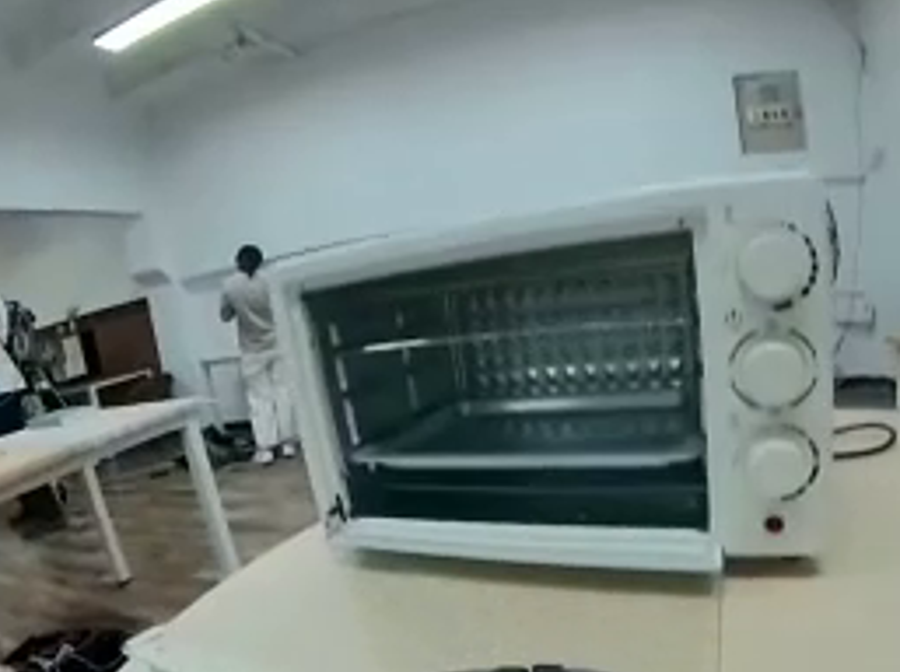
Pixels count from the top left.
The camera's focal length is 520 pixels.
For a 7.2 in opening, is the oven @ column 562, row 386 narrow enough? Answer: No.
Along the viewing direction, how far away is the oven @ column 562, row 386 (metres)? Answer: 0.631 m.
